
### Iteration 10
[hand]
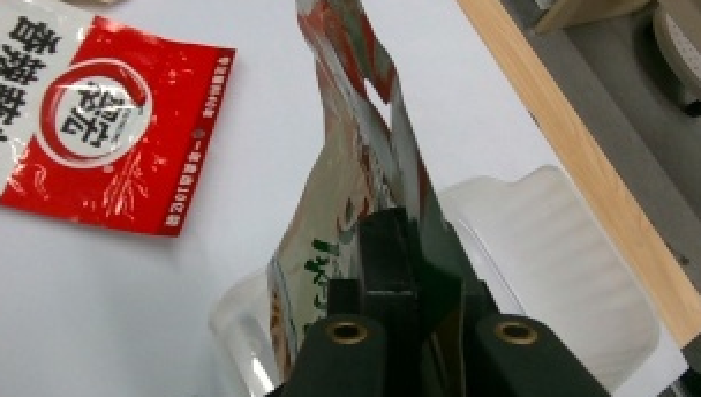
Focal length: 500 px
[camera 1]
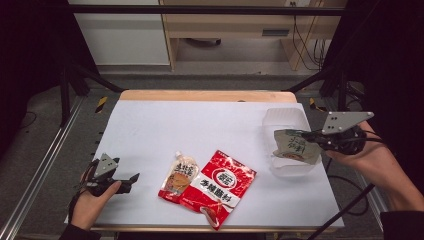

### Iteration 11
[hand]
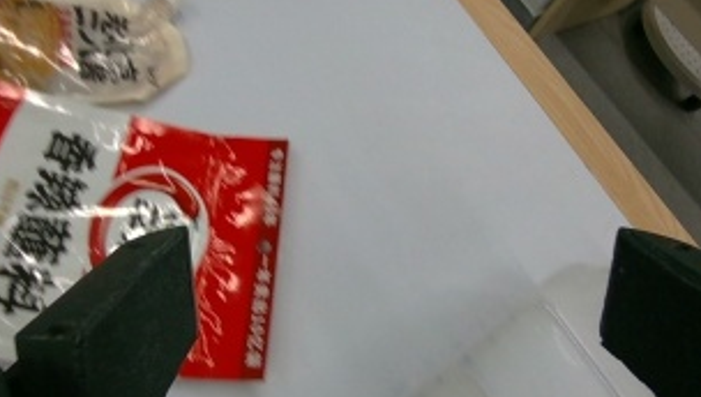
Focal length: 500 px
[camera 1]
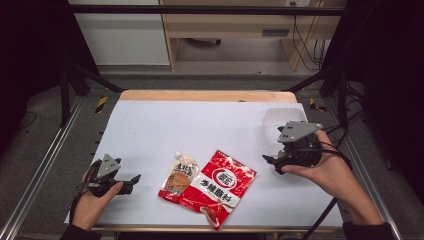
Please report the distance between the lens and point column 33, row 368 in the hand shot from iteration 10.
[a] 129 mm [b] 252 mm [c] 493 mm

[b]

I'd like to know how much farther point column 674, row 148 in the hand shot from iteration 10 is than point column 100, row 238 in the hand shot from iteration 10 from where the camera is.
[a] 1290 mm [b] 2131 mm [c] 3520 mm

[a]

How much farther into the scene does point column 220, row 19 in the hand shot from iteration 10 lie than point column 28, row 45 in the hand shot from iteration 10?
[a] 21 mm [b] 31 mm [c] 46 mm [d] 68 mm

[d]

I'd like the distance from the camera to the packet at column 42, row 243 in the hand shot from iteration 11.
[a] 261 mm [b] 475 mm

[a]

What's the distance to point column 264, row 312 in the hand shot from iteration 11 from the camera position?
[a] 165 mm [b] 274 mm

[b]

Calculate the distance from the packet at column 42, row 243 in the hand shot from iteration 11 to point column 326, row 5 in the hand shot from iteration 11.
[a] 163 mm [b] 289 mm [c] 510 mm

[b]

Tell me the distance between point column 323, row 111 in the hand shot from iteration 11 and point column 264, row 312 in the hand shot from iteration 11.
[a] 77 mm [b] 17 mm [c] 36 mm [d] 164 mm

[d]

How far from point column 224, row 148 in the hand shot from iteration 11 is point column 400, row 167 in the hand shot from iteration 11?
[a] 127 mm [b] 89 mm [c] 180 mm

[a]

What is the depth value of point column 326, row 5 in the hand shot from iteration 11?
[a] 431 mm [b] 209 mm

[a]

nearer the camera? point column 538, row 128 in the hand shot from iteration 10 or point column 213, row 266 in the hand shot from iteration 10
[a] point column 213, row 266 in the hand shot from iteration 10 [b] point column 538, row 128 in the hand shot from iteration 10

[a]

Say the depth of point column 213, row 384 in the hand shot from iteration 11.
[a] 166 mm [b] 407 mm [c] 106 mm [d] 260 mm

[d]

